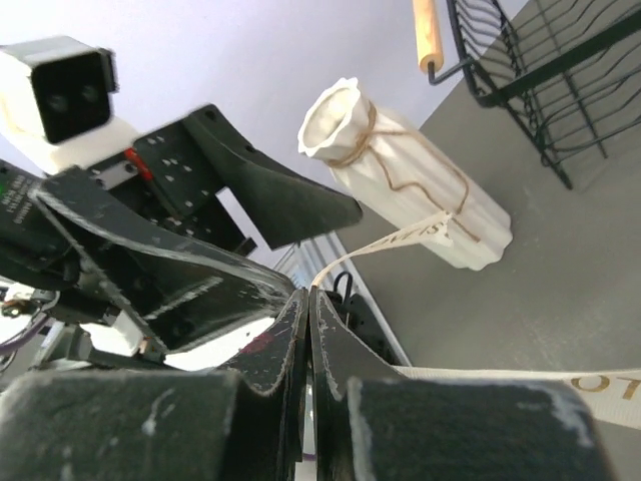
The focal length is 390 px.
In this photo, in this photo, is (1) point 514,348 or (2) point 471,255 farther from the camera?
(2) point 471,255

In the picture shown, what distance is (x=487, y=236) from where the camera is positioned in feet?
1.271

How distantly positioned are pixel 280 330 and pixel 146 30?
527 millimetres

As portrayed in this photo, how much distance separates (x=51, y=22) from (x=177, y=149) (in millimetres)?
384

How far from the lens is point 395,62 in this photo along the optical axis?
0.592 metres

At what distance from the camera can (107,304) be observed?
31.5cm

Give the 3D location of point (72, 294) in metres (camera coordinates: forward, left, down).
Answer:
(0.293, 0.187, 0.038)

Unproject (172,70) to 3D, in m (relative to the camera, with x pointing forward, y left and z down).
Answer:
(0.522, 0.198, -0.232)

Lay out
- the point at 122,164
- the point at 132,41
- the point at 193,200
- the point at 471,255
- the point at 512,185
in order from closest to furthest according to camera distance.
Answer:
the point at 122,164 < the point at 193,200 < the point at 471,255 < the point at 512,185 < the point at 132,41

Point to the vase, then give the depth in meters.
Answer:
(401, 180), 0.318 meters

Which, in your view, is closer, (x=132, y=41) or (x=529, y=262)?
(x=529, y=262)

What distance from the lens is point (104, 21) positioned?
47.0 centimetres

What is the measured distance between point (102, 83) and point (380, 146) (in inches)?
7.41

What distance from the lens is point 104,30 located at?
18.71 inches

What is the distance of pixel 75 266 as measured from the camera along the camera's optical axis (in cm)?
26.3

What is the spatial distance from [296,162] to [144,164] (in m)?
0.441

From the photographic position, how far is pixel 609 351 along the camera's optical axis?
0.308m

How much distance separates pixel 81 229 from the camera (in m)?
0.177
